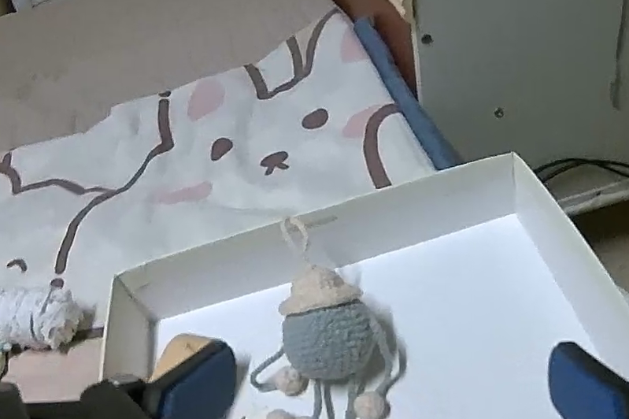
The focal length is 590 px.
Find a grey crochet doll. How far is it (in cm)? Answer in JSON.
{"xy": [330, 332], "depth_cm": 29.1}
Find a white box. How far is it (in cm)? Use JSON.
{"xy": [465, 257], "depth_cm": 36.8}
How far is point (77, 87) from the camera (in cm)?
68.1
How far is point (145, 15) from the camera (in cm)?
83.2
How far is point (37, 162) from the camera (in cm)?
54.3
